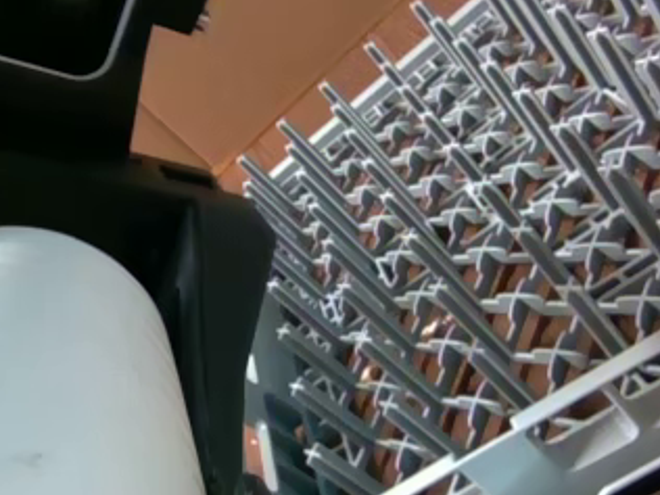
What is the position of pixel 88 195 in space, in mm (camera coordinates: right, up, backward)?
(-50, 11, -135)

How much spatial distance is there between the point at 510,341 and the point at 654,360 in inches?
5.42

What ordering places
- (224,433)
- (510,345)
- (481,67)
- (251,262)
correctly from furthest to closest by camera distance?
(481,67)
(510,345)
(251,262)
(224,433)

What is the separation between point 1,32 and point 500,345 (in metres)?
0.37

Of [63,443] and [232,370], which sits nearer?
[63,443]

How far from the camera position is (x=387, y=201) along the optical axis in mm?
565

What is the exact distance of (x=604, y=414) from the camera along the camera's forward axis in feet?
1.05

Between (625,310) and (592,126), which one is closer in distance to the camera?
(625,310)

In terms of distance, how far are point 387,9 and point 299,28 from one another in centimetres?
9.8

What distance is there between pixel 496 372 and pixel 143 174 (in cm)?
27.0

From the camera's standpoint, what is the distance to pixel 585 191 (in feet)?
1.60

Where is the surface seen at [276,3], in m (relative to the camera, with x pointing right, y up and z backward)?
(-0.064, 0.277, -0.787)

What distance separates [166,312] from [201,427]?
0.03 m

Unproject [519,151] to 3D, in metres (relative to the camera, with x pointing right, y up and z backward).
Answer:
(0.137, 0.071, -0.545)

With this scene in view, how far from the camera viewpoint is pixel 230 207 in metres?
0.15

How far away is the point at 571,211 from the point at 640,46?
0.14 m

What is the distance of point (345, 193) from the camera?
0.63 metres

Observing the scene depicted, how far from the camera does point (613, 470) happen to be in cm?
33.4

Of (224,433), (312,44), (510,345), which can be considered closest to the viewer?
(224,433)

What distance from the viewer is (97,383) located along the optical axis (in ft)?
0.26

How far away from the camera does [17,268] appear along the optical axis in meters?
0.10

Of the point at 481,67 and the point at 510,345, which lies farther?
the point at 481,67

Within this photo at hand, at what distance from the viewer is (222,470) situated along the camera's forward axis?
10.6 centimetres
